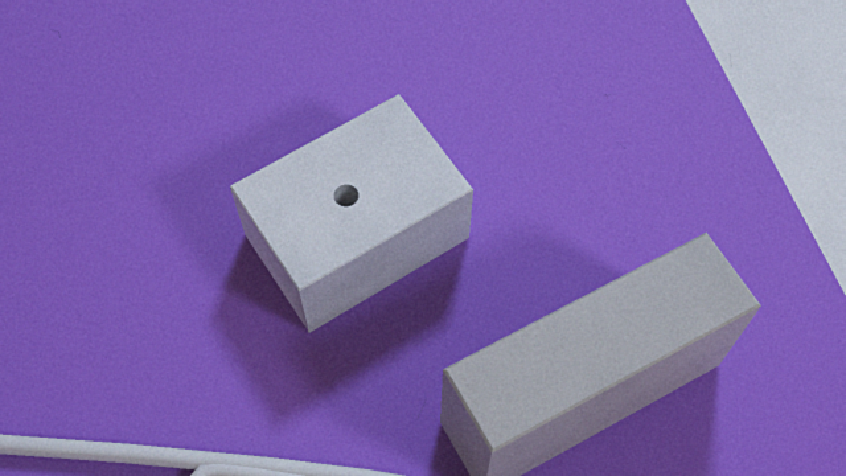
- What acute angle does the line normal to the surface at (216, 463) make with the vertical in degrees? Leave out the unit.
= 1
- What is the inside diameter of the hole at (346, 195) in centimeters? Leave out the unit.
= 0.8
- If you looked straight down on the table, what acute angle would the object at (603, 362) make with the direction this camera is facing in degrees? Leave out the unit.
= 61
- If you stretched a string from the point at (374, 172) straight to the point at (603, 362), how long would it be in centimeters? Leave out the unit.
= 9.8
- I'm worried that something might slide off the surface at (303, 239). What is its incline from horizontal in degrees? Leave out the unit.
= 0
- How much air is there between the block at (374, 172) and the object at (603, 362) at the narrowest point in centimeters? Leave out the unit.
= 5.0
